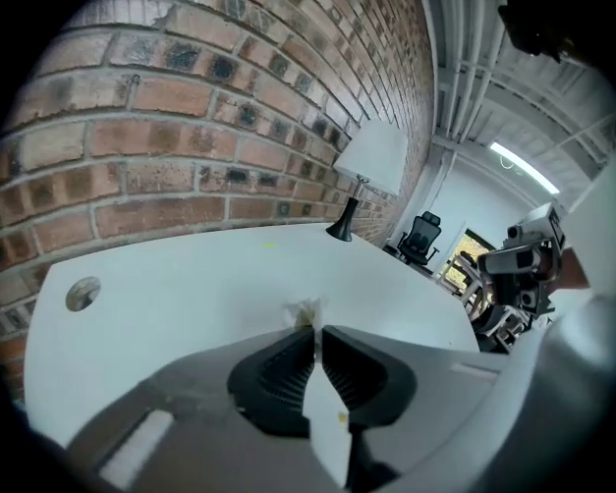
* **farther from viewpoint the white table at (190, 281) vs the lamp at (372, 161):** The lamp
* **distant one of point (310, 185), point (277, 271):** Point (310, 185)
* **est. distance the white table at (190, 281) to the lamp at (372, 161):** 43.9 centimeters
* **point (413, 276) depth (from camera):** 40.8 centimeters
* **measured depth of point (253, 249):** 27.3 centimeters
* **line length point (253, 249) to point (387, 245):** 351.1 centimeters
* **viewer distance to point (374, 227):** 133.6 centimeters
* **point (354, 299) distance to camera:** 23.6 centimeters
